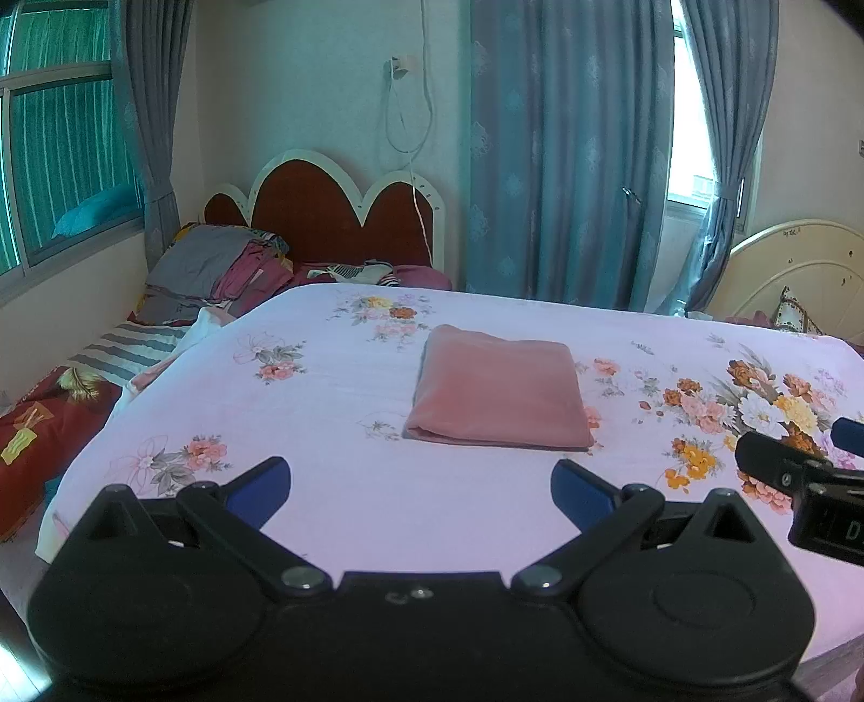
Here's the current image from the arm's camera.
Left or right: which way does the pink cloth at (497, 392) travel to reach the red headboard at (324, 211) in this shot?
Answer: left
With the gripper camera view in mind, would the pink cloth at (497, 392) be wider than 6 inches?
Answer: yep
Tell me whether the pink cloth at (497, 392) needs to go down or up in the image to reach the red headboard at (324, 211).
Answer: up
